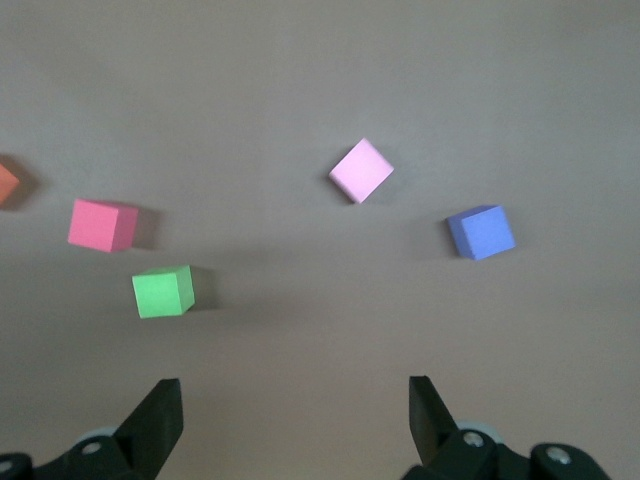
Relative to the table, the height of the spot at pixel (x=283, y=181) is zero inches.
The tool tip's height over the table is seventeen inches.
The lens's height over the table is twenty-three inches.
